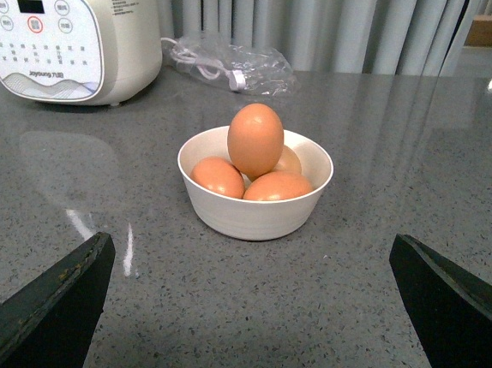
the white bowl at (255, 211) approach depth from the fingertips: 103 mm
the white bowl at (255, 211) left or right of hand: right
